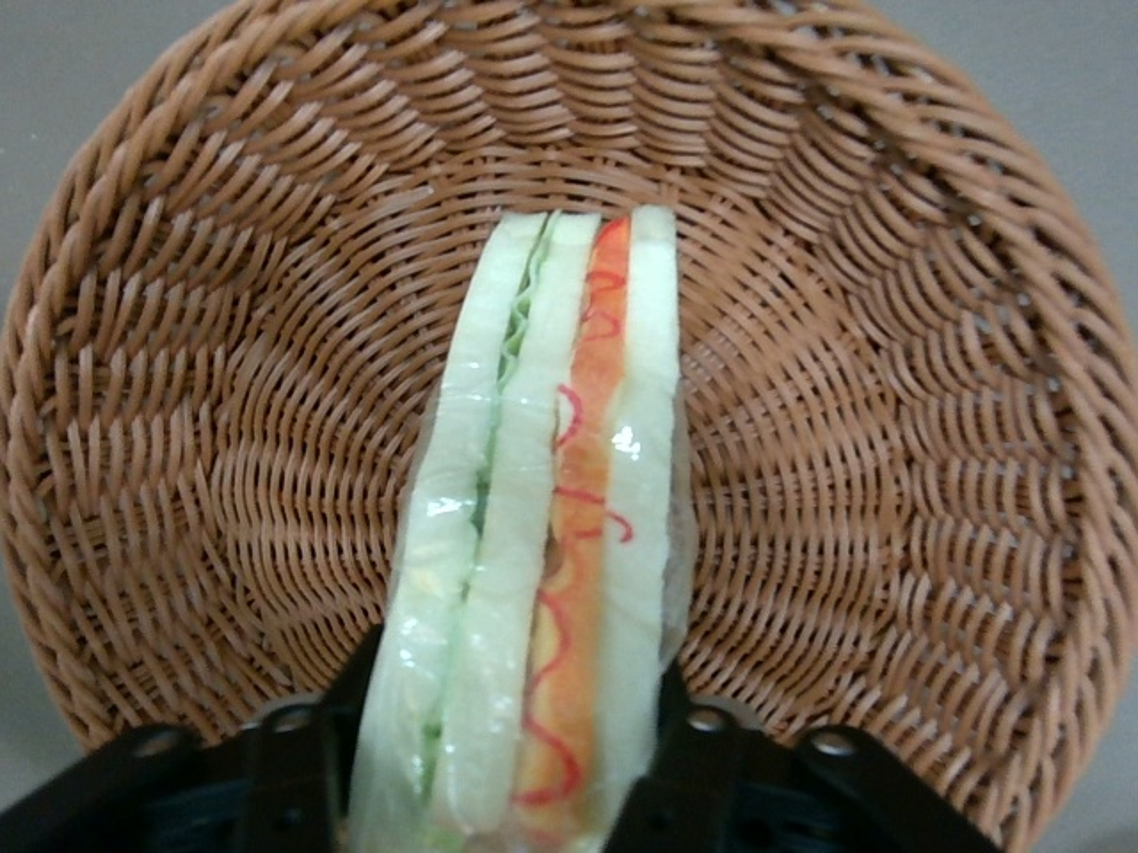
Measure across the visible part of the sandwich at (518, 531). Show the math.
Real size ≈ 5.5 cm
Opposite edges: (405, 509), (692, 566)
Size in pixels = √((692 − 405)² + (566 − 509)²) = 293 px
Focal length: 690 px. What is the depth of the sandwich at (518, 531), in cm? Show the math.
Distance = focal length × real size / size in pixels = 690 × 5.5 / 293 = 13.0 cm
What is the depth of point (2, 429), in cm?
18.2
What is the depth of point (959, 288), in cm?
16.0
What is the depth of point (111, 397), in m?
0.193
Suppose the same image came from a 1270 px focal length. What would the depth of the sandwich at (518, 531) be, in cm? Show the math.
Distance = focal length × real size / size in pixels = 1270 × 5.5 / 293 = 23.8 cm
